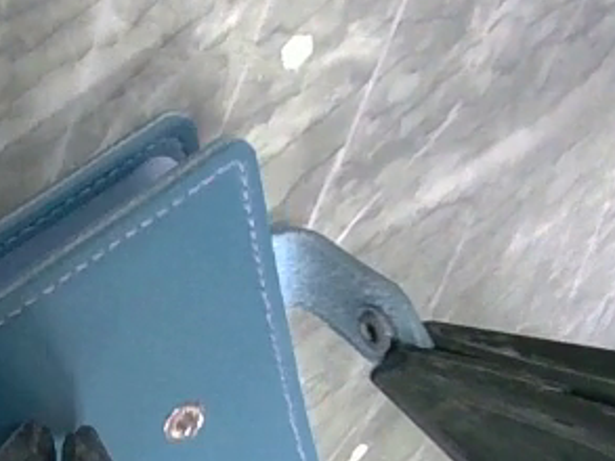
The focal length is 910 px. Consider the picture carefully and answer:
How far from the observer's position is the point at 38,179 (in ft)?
0.46

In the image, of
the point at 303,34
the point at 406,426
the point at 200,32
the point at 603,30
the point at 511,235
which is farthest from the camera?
the point at 406,426

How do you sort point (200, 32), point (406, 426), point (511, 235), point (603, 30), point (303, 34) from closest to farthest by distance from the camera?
point (200, 32)
point (303, 34)
point (603, 30)
point (511, 235)
point (406, 426)

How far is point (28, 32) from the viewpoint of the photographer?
12.7 cm

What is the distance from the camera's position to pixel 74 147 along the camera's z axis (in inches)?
5.65

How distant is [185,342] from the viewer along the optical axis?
6.05 inches

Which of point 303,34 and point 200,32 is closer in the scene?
point 200,32

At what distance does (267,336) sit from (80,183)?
0.05 metres

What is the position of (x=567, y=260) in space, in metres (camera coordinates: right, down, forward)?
(0.087, 0.012, 0.344)

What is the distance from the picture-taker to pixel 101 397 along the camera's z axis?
0.474 ft

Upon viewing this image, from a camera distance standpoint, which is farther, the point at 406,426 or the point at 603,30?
the point at 406,426

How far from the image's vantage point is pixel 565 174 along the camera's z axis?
0.30 metres

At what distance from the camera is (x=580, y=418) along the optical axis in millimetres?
158

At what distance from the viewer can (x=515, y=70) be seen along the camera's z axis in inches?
9.52

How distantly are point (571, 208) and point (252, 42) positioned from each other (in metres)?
0.18

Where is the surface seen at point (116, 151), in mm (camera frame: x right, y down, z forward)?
(-32, -13, 149)

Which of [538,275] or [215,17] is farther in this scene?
[538,275]

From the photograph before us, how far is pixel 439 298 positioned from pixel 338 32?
0.12 metres

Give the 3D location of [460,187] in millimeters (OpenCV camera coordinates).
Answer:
(38, -10, 253)

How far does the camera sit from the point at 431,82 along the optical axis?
0.708 ft

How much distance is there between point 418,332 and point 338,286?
0.02m

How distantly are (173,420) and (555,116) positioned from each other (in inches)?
6.21

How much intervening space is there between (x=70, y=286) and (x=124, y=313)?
1.3 cm
